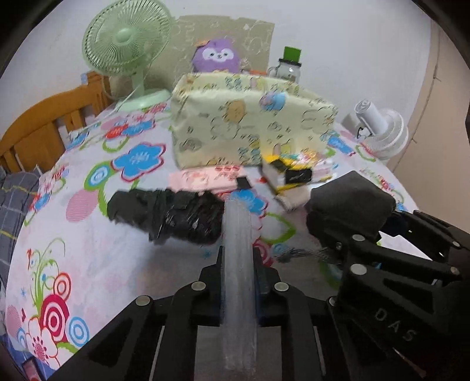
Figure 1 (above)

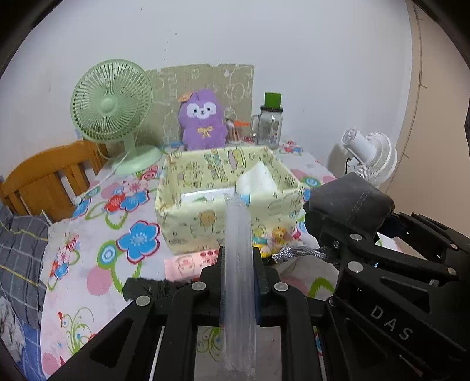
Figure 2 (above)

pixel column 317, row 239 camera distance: 11.2 centimetres
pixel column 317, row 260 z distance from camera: 25.7 centimetres
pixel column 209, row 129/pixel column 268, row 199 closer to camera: pixel column 268, row 199
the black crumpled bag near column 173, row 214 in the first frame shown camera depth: 13.7 centimetres
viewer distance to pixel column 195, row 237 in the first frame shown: 13.7 centimetres
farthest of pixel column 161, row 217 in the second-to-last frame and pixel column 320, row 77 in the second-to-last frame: pixel column 320, row 77 in the second-to-last frame
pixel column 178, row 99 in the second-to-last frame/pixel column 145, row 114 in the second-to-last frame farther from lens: pixel column 145, row 114 in the second-to-last frame
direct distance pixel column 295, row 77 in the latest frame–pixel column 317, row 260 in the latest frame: 64.8 centimetres
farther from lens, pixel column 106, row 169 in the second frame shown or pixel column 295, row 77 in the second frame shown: pixel column 295, row 77 in the second frame shown
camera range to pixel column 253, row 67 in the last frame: 49.1 centimetres
